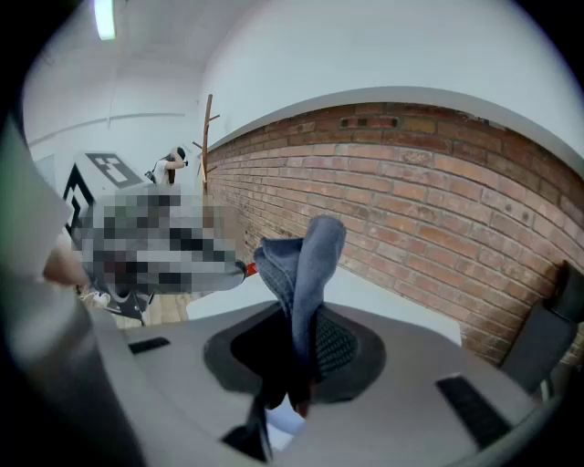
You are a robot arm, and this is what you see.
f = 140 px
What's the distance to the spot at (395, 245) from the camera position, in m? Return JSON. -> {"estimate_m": 0.450}
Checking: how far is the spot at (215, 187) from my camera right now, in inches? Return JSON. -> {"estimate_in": 64.7}
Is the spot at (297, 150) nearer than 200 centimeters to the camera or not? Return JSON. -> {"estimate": true}
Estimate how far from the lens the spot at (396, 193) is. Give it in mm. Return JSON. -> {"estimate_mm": 412}
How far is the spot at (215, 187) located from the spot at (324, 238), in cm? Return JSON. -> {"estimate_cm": 198.6}
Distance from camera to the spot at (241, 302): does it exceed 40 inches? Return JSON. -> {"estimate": false}
